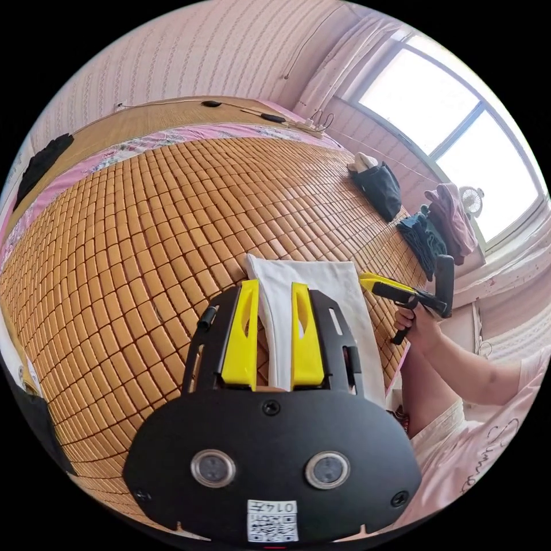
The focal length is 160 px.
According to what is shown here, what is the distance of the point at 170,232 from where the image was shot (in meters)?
0.236

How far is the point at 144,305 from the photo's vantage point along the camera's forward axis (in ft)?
0.594

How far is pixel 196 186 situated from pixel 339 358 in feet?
1.275

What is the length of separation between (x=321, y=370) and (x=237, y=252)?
9.50 inches

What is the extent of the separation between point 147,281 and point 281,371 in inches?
9.26

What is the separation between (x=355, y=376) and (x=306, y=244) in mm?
304

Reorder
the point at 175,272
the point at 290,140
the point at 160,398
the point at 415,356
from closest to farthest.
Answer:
the point at 160,398 < the point at 175,272 < the point at 415,356 < the point at 290,140

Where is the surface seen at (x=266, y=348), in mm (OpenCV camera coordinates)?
(-18, 98, 221)

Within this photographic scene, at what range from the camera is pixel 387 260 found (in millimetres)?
445

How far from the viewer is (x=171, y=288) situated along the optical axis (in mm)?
206

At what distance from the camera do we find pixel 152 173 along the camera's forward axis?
0.874 feet

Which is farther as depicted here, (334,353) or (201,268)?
(201,268)

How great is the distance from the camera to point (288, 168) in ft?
1.486

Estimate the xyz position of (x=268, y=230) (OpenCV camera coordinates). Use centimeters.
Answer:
(-2.0, -9.9, 31.5)

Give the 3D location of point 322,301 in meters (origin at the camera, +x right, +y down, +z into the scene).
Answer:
(0.028, 0.013, 0.101)

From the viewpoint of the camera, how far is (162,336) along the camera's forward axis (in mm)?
177

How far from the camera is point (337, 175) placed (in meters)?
0.581

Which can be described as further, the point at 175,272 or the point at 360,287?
the point at 360,287

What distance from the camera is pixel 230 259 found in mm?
261

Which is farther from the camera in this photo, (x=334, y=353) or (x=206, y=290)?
(x=206, y=290)

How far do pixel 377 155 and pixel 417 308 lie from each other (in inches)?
67.32

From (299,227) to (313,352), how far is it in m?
0.321

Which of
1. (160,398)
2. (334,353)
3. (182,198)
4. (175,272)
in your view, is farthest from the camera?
(182,198)
